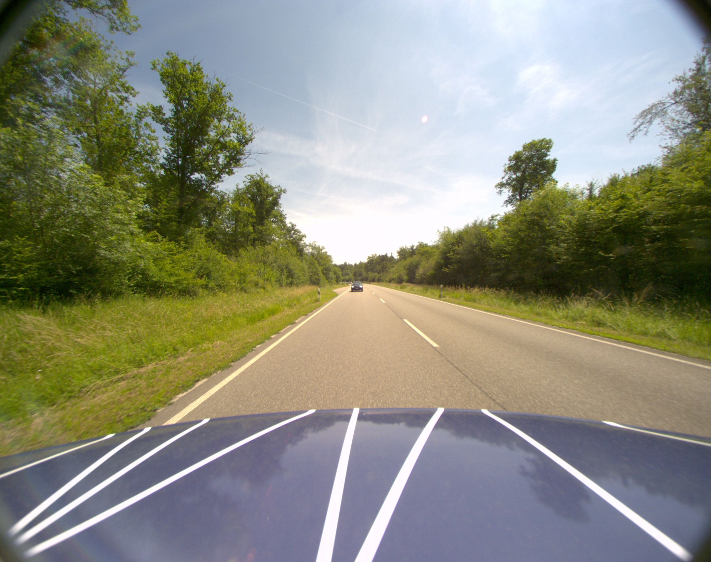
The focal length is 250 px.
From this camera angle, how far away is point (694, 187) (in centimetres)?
894

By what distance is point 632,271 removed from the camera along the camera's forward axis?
1082 centimetres

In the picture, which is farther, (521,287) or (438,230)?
(438,230)

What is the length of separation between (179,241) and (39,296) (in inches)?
394

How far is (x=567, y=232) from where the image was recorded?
15067 millimetres

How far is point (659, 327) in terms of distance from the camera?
792 centimetres

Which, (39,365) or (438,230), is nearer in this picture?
(39,365)

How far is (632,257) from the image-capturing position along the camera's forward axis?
36.6ft

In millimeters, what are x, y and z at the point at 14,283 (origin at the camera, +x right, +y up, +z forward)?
(-8798, 16, 6410)

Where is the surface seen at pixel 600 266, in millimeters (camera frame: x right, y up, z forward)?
(13004, 944, 13349)

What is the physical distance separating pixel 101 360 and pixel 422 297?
2005cm

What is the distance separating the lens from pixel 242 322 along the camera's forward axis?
33.2ft

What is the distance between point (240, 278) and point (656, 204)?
79.7ft

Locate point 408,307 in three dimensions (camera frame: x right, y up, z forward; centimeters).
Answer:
(302, -140, 1473)

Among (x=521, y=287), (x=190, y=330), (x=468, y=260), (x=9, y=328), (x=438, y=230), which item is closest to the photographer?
(x=9, y=328)

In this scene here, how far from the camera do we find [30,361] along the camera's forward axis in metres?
4.63

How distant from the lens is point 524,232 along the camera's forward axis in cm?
2007

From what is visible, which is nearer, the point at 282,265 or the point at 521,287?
the point at 521,287

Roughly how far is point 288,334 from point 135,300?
6892mm

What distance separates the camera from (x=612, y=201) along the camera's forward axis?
14.2 metres

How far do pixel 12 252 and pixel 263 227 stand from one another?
37.1 m

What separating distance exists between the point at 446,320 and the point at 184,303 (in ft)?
38.2

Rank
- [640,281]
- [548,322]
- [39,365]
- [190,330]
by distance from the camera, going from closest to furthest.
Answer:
[39,365]
[190,330]
[548,322]
[640,281]
